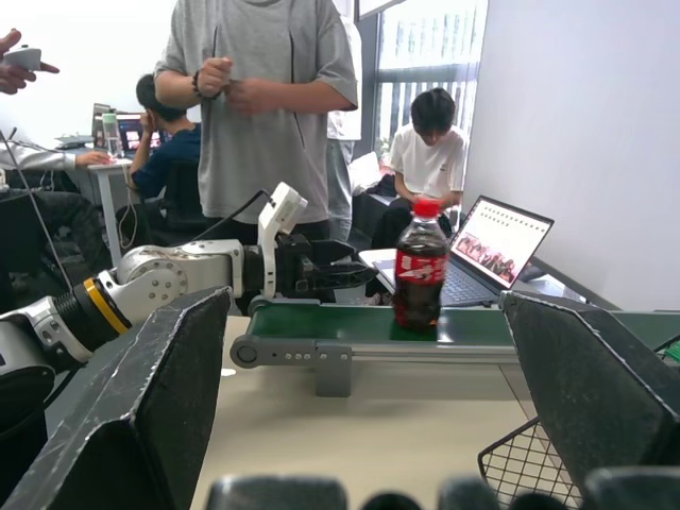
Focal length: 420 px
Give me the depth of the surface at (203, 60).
38.4 inches.
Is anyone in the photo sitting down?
Yes, people are sitting.
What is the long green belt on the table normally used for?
It is a conveyor belt, used for moving items from one place to another.
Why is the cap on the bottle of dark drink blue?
The cap on that bottle is actually red, not blue.
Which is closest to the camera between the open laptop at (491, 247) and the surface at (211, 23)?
The surface at (211, 23).
